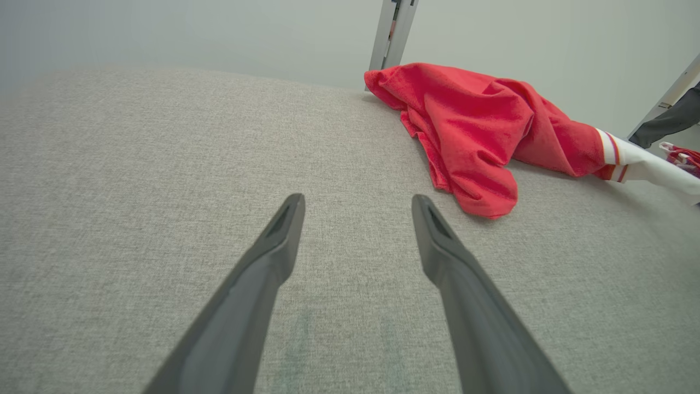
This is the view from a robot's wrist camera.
Q: Between point <575, 350> and point <63, 311>, which is further from where the shot was taken? Tell me briefly.
A: Looks like point <575, 350>.
Q: Between point <584, 198> and point <486, 323>, which is further from where the shot was taken? Tell me briefly.
A: Looks like point <584, 198>.
Q: Between point <132, 256> and point <519, 172>, which is further from where the shot was taken? Tell me briefly.
A: Looks like point <519, 172>.
Q: Does point <185, 276> lie beyond 7cm of the camera? (Y/N)
A: Y
